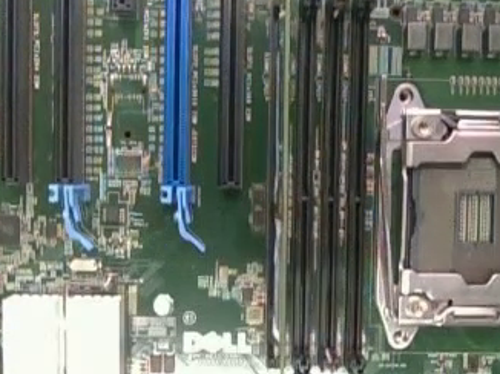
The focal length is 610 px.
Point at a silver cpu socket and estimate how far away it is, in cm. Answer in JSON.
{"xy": [477, 244], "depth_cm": 23.6}
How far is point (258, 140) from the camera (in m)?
0.235
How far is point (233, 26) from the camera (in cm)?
23.0
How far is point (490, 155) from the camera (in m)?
0.233
